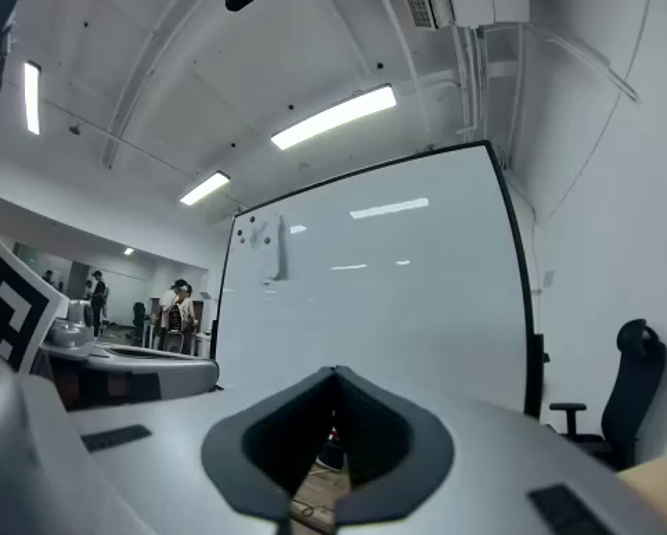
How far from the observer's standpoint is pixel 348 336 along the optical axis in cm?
59.5

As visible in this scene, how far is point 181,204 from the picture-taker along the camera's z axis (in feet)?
11.686

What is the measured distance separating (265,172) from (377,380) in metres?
3.217

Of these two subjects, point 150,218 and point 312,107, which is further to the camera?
point 150,218

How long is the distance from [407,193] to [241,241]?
0.788m

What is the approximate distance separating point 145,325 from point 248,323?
5.423m

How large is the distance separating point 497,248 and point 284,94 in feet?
7.902

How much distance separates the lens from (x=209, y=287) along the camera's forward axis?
4.213 m

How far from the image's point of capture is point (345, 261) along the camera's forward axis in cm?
66.1

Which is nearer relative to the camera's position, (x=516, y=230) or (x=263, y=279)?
(x=516, y=230)

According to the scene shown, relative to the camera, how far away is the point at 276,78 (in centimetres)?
160.3

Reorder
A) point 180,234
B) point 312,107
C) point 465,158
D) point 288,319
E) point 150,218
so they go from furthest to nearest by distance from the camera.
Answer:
1. point 180,234
2. point 150,218
3. point 312,107
4. point 288,319
5. point 465,158

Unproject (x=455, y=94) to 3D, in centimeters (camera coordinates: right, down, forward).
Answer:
(117.5, -164.9, 148.4)

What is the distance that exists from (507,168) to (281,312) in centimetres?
294.6

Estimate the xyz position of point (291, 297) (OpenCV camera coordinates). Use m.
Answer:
(-0.151, 0.107, 0.737)

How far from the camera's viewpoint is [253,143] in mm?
2434

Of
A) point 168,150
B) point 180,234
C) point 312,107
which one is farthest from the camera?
point 180,234

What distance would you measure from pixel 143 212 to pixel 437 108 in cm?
467.3

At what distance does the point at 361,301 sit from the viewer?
600 millimetres

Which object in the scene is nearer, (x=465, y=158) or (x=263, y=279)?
(x=465, y=158)

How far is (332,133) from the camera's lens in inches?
88.75

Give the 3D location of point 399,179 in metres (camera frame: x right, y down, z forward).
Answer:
(0.213, -0.285, 0.631)

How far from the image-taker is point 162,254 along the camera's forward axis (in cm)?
327.3
